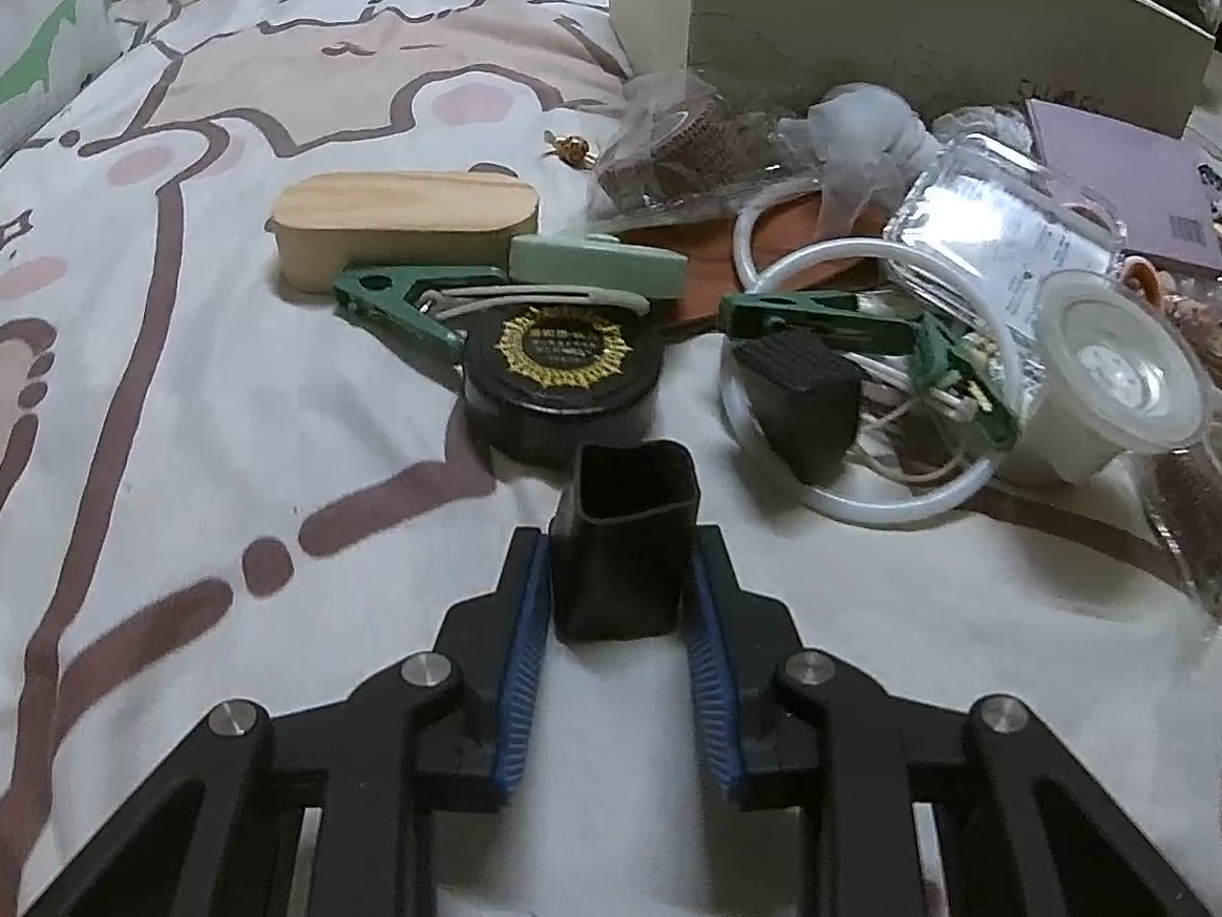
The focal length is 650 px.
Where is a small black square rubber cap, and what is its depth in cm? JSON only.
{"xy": [623, 551], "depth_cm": 10.4}
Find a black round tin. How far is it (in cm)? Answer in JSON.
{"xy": [560, 372], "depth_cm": 14.8}
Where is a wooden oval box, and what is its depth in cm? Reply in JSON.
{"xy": [398, 224], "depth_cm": 17.8}
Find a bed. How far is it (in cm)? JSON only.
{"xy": [91, 315], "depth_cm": 16.8}
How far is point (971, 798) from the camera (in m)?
0.058
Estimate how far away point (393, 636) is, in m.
0.115
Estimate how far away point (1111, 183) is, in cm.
19.1
